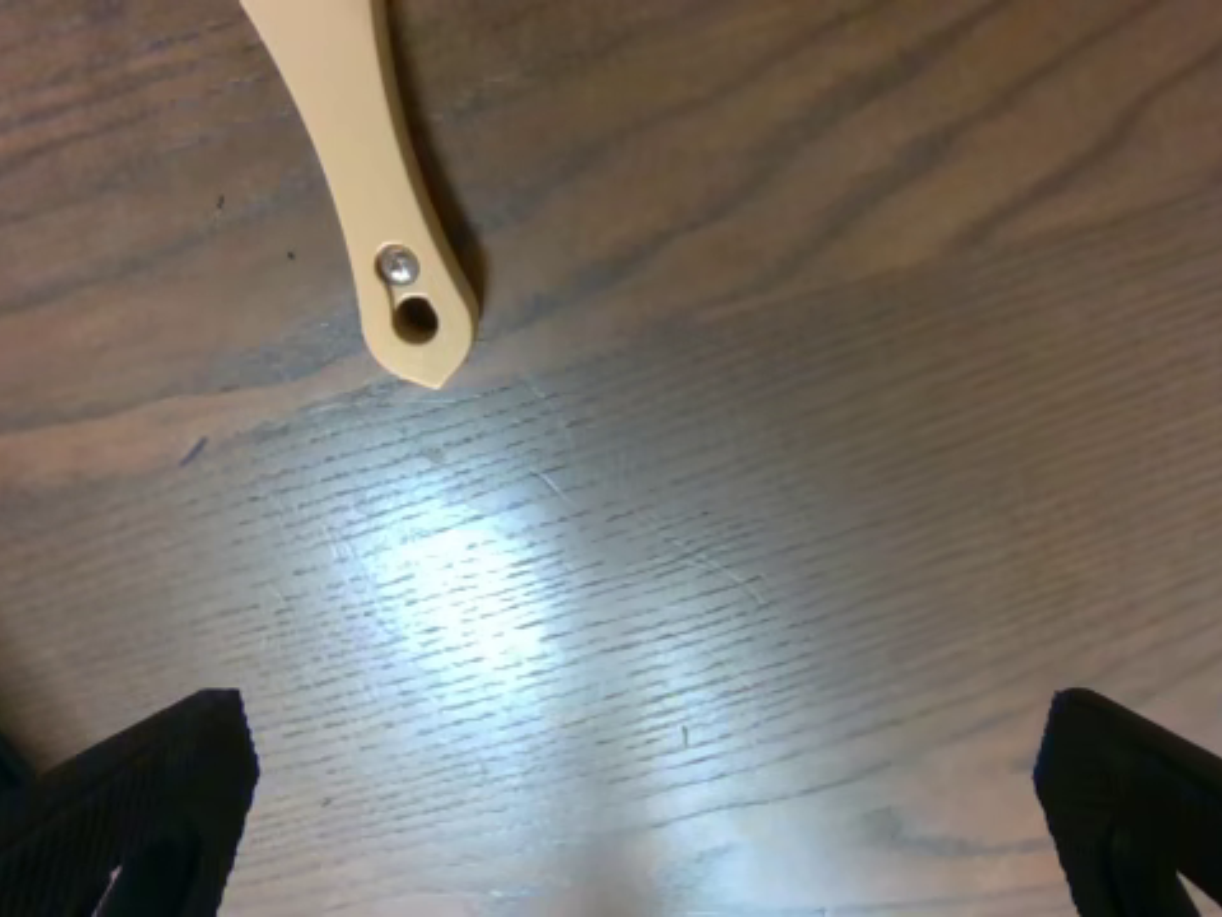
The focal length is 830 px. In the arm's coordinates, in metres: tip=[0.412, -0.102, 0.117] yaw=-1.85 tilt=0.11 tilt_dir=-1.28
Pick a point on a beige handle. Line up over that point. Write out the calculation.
Beige handle: at (327, 39)
Spot straight below the gripper: (596, 411)
Gap right in the image ≈ -0.052 m
Gap up in the image ≈ 0.085 m
Image right, in the arm's axes = (cos(yaw), sin(yaw)) = (cos(-1.85), sin(-1.85)) = (-0.276, -0.961)
Image up, in the arm's axes = (-sin(yaw), cos(yaw)) = (0.961, -0.276)
Move = gap right × image right + gap up × image up = -0.052 × (-0.276, -0.961) + 0.085 × (0.961, -0.276) = (0.096, 0.027) m
Goal = tip + move = (0.412, -0.102) + (0.096, 0.027) = (0.508, -0.075) m
Length of the move = √(0.096² + 0.027²) = 0.100 m
Lined up before the move (within 0.02 m)? 0.100 ≥ 0.02, so no
